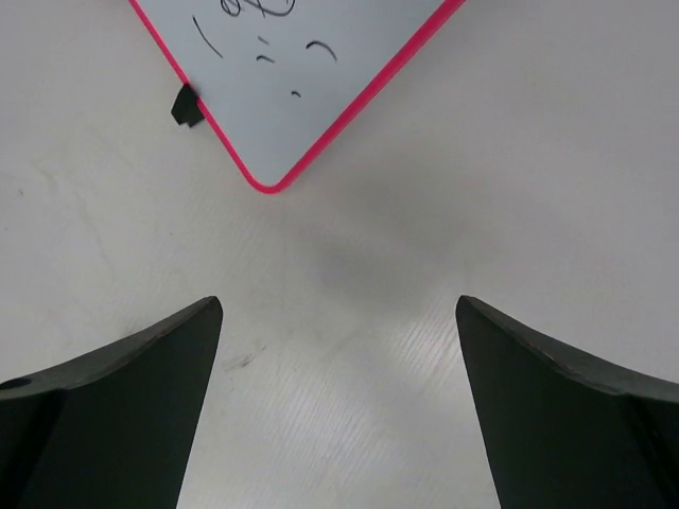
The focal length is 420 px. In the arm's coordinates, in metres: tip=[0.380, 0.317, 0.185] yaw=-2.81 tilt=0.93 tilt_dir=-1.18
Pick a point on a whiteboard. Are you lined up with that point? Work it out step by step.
Whiteboard: at (281, 71)
Going straight down, the gripper lands at: (359, 291)
Error right in the picture: about -0.043 m
Error up in the picture: about 0.139 m
Picture right, in the arm's axes = (cos(yaw), sin(yaw)) = (cos(-2.81), sin(-2.81)) = (-0.946, -0.326)
Picture up, in the arm's axes = (-sin(yaw), cos(yaw)) = (0.326, -0.946)
Move = error right * picture right + error up * picture up = -0.043 * (-0.946, -0.326) + 0.139 * (0.326, -0.946) = (0.086, -0.117) m
New position = tip + move = (0.380, 0.317) + (0.086, -0.117) = (0.466, 0.200) m
Length of the move = sqrt(0.086^2 + (-0.117)^2) = 0.145 m
Lined up (within 0.02 m)? 0.145 >= 0.02, so no
